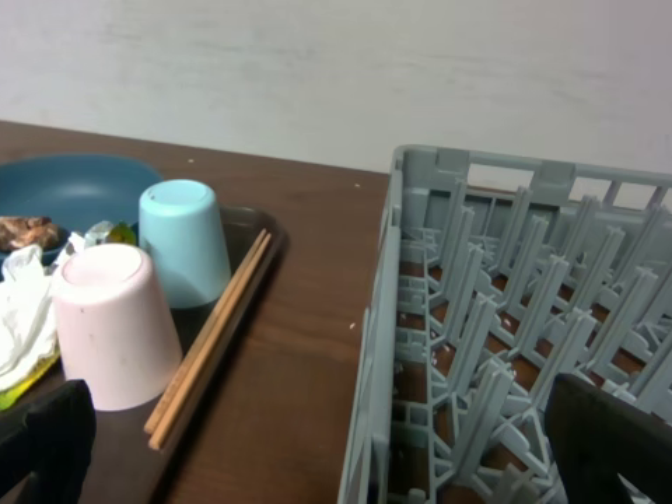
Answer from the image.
After spinning the image half a turn, is the black tray near 126,471 on the right-hand side?
yes
Hit the black tray near 126,471 sideways toward the nearest side edge of the frame. Which way is that, left or right?
left
